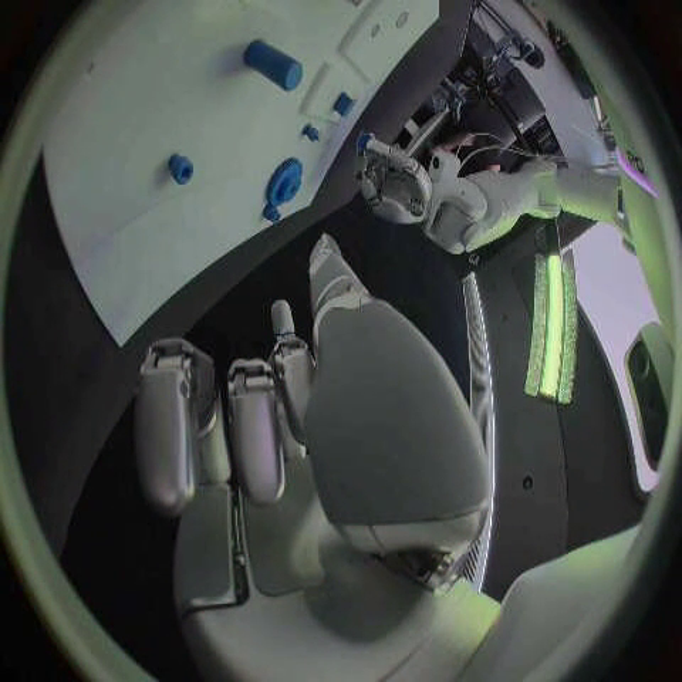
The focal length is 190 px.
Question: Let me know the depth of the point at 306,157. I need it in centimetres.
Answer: 22.9 centimeters

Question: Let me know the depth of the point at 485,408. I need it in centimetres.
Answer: 114.6 centimeters

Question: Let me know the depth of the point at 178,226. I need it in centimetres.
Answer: 12.4 centimeters

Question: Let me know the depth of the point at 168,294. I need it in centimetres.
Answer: 16.3 centimeters

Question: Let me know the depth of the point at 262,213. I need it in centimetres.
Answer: 24.5 centimeters

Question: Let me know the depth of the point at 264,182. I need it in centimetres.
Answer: 19.7 centimeters

